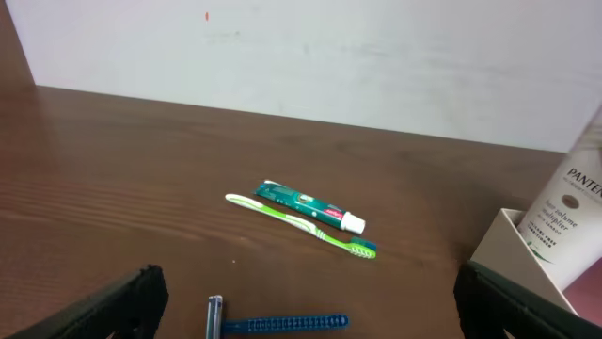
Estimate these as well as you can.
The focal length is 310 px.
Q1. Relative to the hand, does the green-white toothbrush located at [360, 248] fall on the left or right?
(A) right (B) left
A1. A

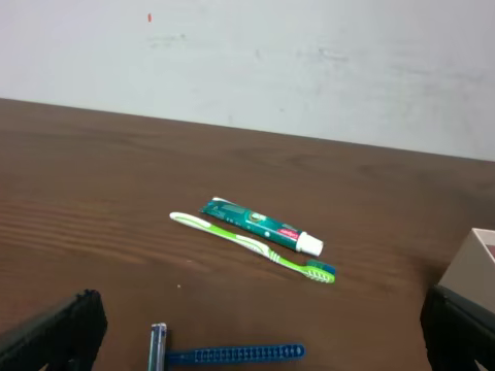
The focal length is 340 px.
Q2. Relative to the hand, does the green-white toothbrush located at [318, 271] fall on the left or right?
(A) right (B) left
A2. A

